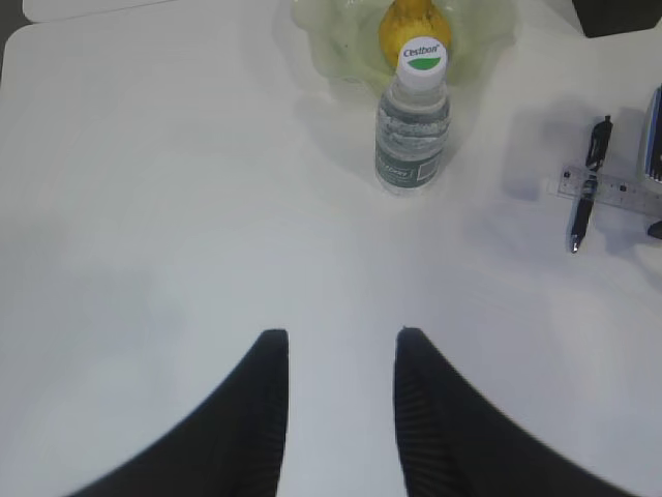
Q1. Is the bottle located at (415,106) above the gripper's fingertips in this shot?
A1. Yes

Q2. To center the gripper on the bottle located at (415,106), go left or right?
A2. Right

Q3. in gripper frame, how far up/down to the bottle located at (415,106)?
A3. Up by 2.7 cm

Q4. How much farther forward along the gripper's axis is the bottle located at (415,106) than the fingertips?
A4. 26.8 cm

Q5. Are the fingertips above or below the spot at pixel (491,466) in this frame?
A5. Above

